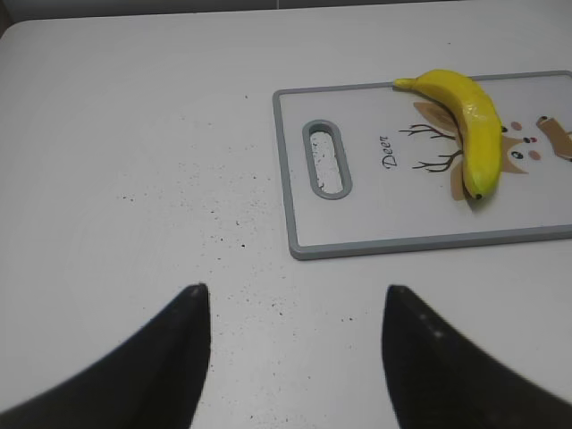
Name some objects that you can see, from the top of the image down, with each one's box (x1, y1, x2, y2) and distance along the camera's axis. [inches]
1. yellow banana: [393, 70, 502, 199]; 17.2 in
2. white cutting board: [274, 72, 572, 259]; 16.1 in

